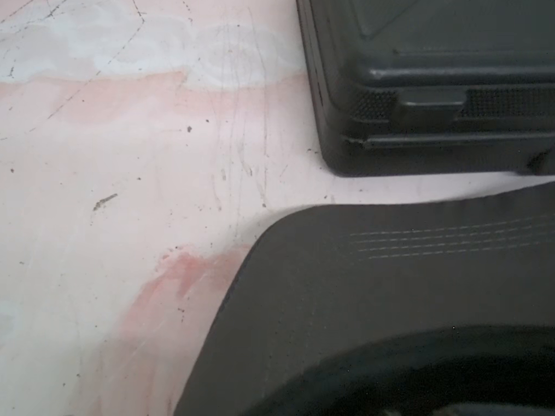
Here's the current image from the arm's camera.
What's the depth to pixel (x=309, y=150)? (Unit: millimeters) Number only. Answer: 205
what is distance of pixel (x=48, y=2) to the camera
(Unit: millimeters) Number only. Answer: 287
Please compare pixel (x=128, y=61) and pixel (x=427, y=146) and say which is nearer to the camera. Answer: pixel (x=427, y=146)
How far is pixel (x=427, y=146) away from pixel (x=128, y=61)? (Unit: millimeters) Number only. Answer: 194
